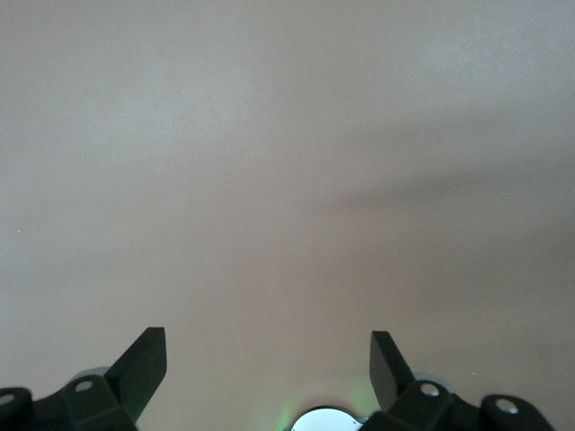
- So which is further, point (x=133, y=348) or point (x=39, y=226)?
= point (x=39, y=226)
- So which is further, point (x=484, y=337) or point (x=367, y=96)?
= point (x=484, y=337)
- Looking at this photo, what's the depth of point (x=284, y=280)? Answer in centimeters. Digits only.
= 63
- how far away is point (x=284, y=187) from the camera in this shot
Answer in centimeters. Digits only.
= 58
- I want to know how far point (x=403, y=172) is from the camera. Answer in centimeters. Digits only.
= 57
